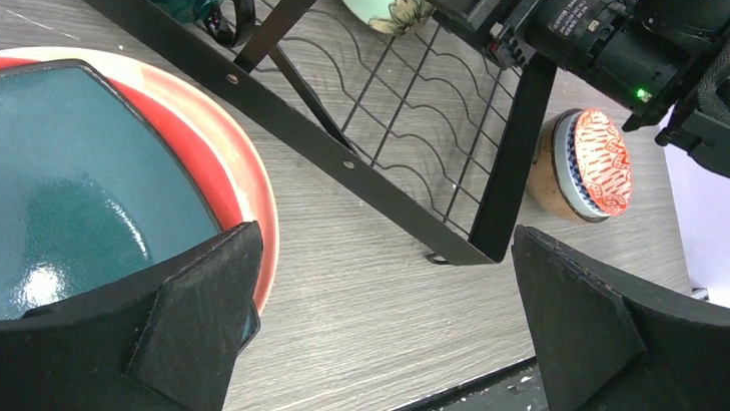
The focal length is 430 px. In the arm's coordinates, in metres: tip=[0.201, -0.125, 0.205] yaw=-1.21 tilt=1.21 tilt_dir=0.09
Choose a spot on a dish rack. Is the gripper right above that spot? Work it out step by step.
Dish rack: at (413, 118)
Where the gripper would land: (229, 262)
Error right in the image ~ 0.150 m
Error up in the image ~ 0.137 m
Image right, in the arm's axes = (cos(yaw), sin(yaw)) = (cos(-1.21), sin(-1.21)) = (0.353, -0.936)
Image up, in the arm's axes = (-sin(yaw), cos(yaw)) = (0.936, 0.353)
Move = error right * image right + error up * image up = 0.150 * (0.353, -0.936) + 0.137 * (0.936, 0.353) = (0.181, -0.092) m
New position = tip + move = (0.201, -0.125) + (0.181, -0.092) = (0.382, -0.217) m
Distance to move = sqrt(0.181**2 + (-0.092)**2) = 0.203 m
Lined up (within 0.02 m)? 0.203 >= 0.02, so no
